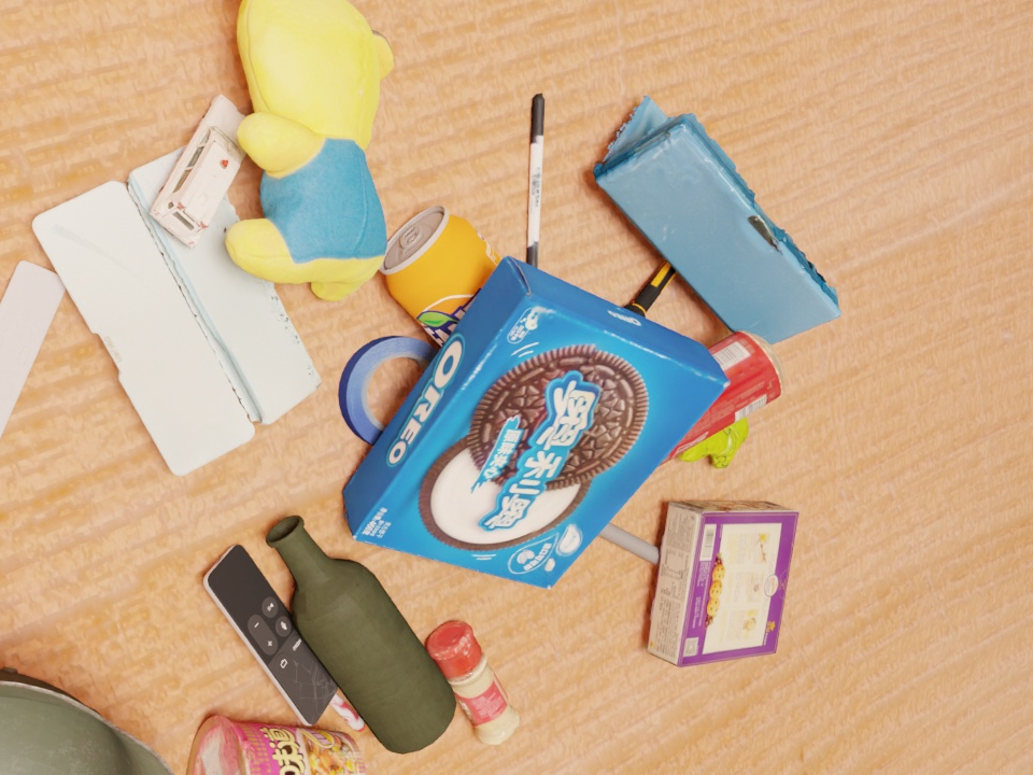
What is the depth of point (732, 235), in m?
0.790
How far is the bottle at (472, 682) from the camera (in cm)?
82.2
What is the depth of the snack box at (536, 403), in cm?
74.1
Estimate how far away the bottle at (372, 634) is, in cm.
75.0
